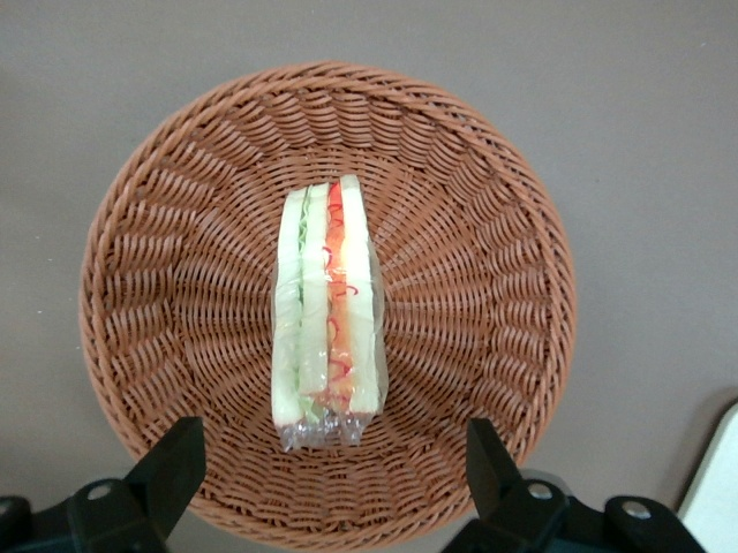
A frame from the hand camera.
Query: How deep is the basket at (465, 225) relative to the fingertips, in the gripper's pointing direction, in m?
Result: 0.15
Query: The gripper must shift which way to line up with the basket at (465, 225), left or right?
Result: right
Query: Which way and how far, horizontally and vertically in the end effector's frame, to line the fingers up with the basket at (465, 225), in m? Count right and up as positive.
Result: 0.08, 0.07
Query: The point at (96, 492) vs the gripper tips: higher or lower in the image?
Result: lower
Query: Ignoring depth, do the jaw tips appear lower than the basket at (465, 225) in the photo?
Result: yes
